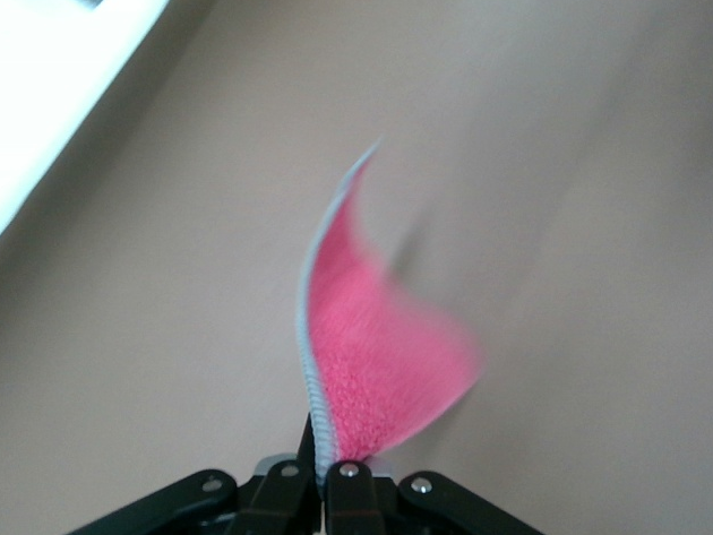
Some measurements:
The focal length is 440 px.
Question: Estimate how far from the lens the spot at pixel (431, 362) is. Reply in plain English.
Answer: 43.9 centimetres from the camera.

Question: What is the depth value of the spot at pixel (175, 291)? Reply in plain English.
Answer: Somewhere near 45.9 centimetres.

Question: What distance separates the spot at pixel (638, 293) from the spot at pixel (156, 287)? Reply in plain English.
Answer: Looks like 49.9 centimetres.

